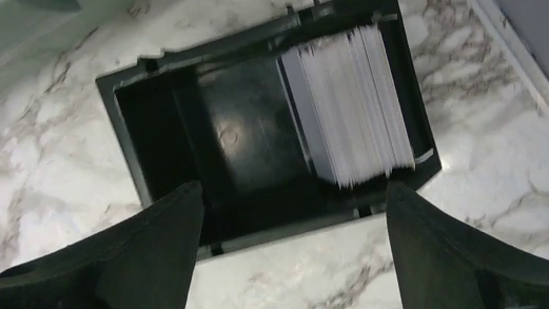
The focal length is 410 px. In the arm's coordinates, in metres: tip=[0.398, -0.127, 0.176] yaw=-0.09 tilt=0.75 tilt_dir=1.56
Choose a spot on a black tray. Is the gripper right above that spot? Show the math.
Black tray: at (201, 114)
Going straight down, the gripper lands at: (314, 146)
Offset right in the picture ≈ -0.086 m
Offset up in the picture ≈ 0.019 m
Picture right, in the arm's axes = (cos(yaw), sin(yaw)) = (cos(-0.09), sin(-0.09)) = (0.996, -0.090)
Picture up, in the arm's axes = (-sin(yaw), cos(yaw)) = (0.090, 0.996)
Move = offset right · picture right + offset up · picture up = -0.086 · (0.996, -0.090) + 0.019 · (0.090, 0.996) = (-0.084, 0.027) m
Target = tip + move = (0.398, -0.127) + (-0.084, 0.027) = (0.314, -0.100) m
Length of the move = √((-0.084)² + 0.027²) = 0.088 m
Lined up (within 0.02 m)? 0.088 ≥ 0.02, so no
